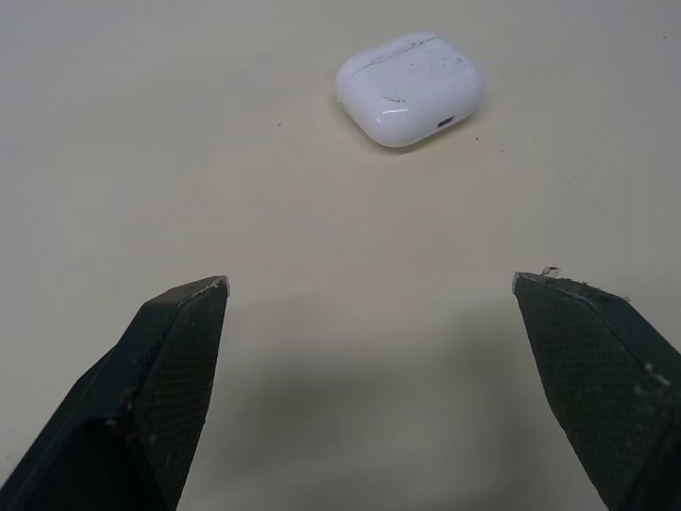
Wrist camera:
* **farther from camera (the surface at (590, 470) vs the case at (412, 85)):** the case at (412, 85)
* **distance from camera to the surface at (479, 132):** 16.7 cm
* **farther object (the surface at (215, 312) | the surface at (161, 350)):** the surface at (215, 312)
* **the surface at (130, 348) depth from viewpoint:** 6.4 cm
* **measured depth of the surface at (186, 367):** 7.3 cm
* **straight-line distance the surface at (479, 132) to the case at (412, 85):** 3.6 cm
